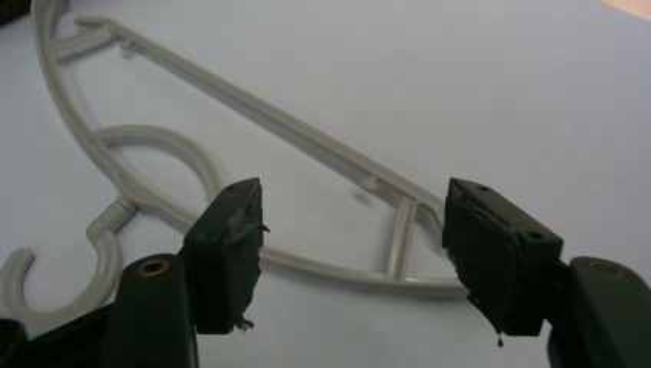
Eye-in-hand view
distance from camera to the point at (361, 137) in centimetres? Answer: 23.6 cm
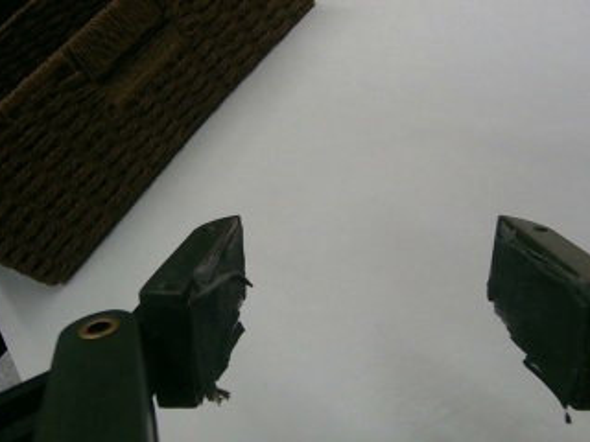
distance from camera to the point at (554, 76) in centimetres? Answer: 23.1 cm
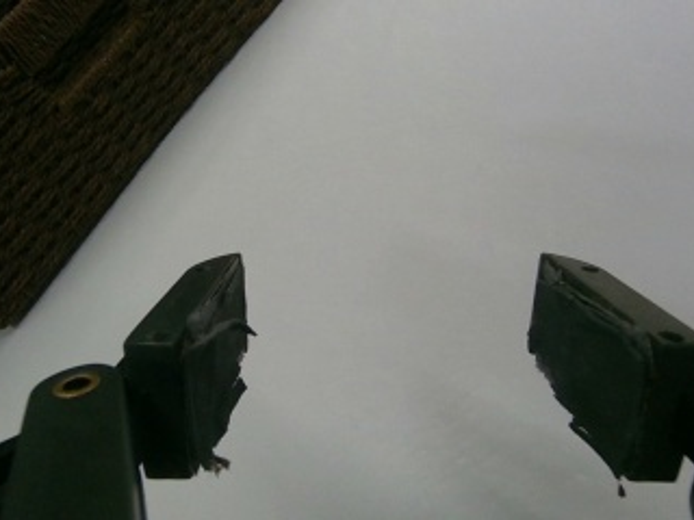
distance from camera to the point at (278, 349) in centimetres? Answer: 22.2 cm
